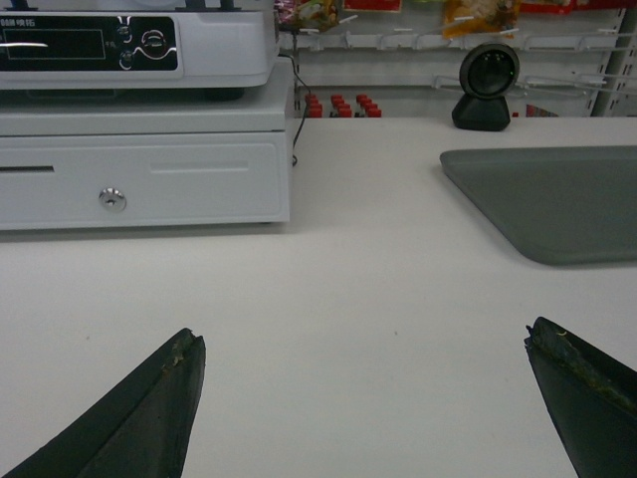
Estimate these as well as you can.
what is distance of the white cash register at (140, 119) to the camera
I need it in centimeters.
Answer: Approximately 30.8cm
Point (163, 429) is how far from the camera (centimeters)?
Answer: Approximately 8.1cm
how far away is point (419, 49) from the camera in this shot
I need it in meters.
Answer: Approximately 1.125m
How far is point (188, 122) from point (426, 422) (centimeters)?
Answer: Approximately 26.8cm
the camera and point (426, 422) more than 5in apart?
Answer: Yes
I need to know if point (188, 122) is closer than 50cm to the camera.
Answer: Yes
